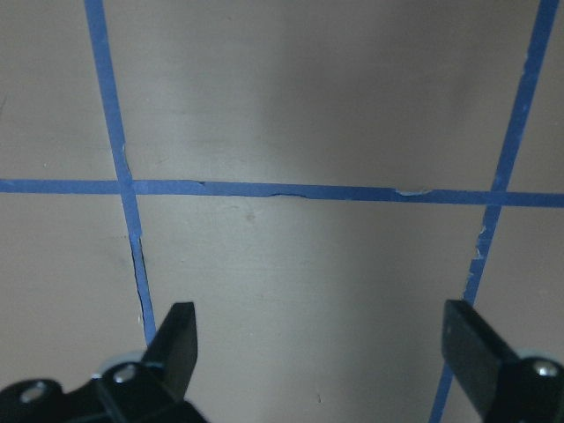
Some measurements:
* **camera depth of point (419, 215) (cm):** 27.0
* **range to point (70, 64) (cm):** 23.8
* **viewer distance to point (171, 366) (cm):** 11.5
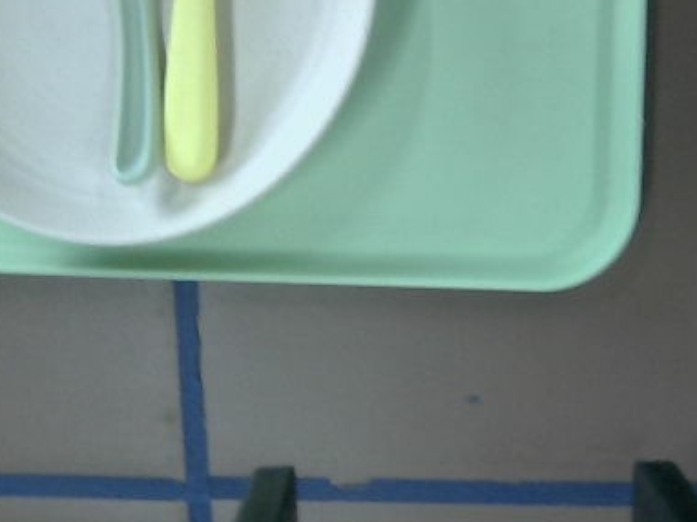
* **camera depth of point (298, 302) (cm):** 33.3
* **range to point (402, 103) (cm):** 31.1
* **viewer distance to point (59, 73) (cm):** 32.7
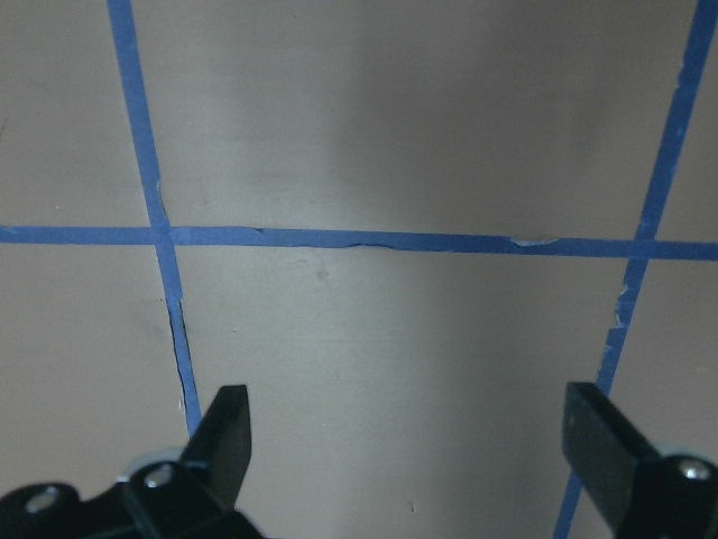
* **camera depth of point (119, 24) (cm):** 22.3
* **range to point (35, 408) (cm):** 32.6
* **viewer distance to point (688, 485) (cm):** 9.4
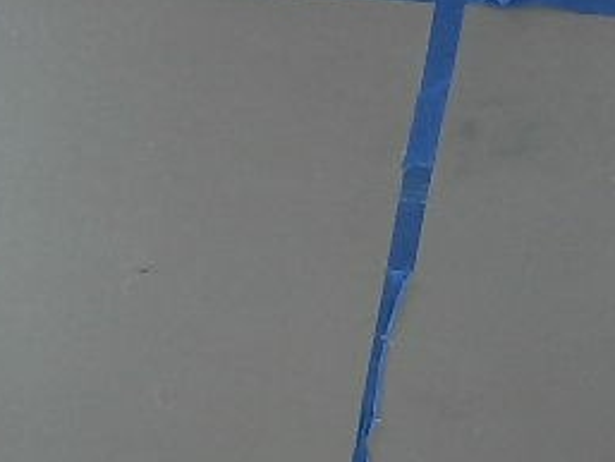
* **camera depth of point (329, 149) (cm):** 38.8
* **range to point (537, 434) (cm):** 44.1
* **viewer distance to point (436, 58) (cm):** 38.2
